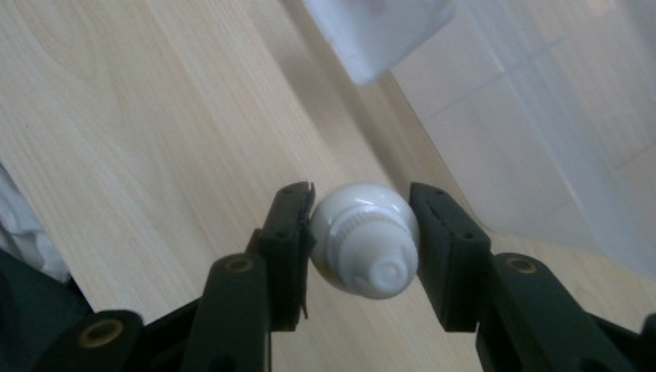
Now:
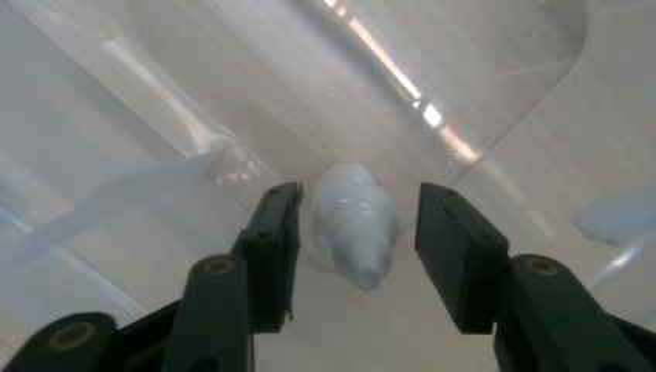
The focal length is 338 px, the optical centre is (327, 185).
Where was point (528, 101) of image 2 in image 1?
[652, 135]
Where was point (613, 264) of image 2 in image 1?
out of view
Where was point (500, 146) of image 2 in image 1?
[630, 162]
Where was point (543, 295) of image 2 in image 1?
on the gripper
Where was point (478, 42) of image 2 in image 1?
[625, 85]
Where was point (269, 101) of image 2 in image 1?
[482, 81]
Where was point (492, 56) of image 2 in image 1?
[633, 97]
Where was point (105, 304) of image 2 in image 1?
hidden
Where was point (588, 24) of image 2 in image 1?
out of view
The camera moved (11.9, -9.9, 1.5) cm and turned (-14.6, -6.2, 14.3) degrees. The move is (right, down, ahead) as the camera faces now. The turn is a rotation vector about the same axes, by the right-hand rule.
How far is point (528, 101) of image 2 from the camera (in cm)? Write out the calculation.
Match in image 1: (652, 135)
Lens distortion: small
Without the rotation = (652, 135) rotated by (14.6, 6.2, -14.3) degrees = (736, -79)
Disparity in x = 736 - 528 = 208 px
Pixels from centre = 736 - 327 = 409 px
Depth = (focal length * move right - pixels from centre * move ahead) / disparity = (338 * 11.9 - 409 * 1.5) / 208 = (4022.2 - 613.5) / 208 = 3408.7 / 208 = 16.4 cm
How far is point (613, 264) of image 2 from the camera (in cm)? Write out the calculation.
Match in image 1: out of view, so can't triangulate
Depth ~ 18.1 cm
